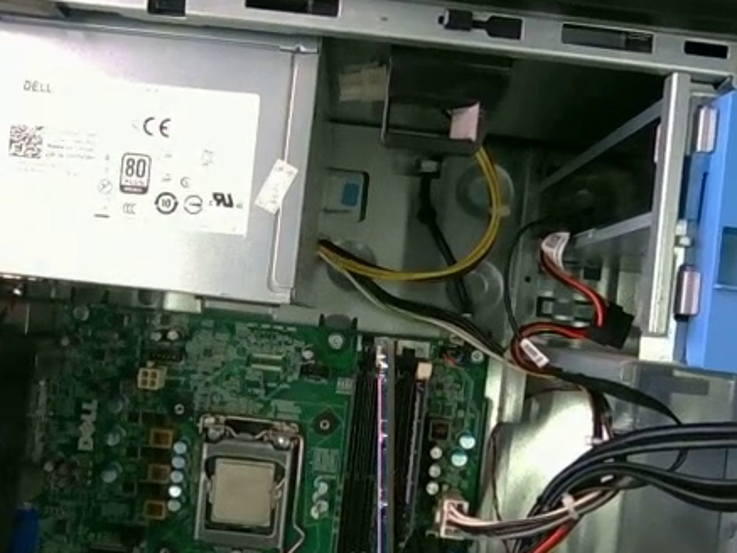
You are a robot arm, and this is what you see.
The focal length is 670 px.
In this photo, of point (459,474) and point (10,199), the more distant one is point (459,474).
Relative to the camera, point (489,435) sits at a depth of 35.1 centimetres.
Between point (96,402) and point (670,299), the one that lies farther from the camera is point (96,402).
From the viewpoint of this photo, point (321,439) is 33.8 centimetres away.
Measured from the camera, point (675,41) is 20.0 centimetres away.
